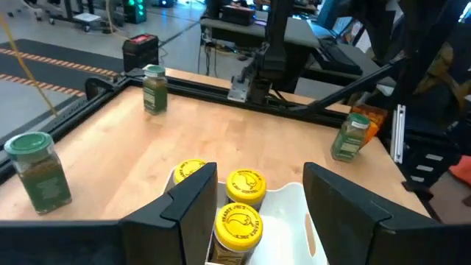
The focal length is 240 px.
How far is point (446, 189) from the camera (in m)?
1.90
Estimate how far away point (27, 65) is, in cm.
237.5
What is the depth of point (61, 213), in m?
0.33
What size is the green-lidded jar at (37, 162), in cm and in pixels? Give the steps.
Real span ≈ 11.1 cm
Edges: (23, 133), (59, 206)
Span in pixels = √((59 − 23)² + (206 − 133)²) = 81 px
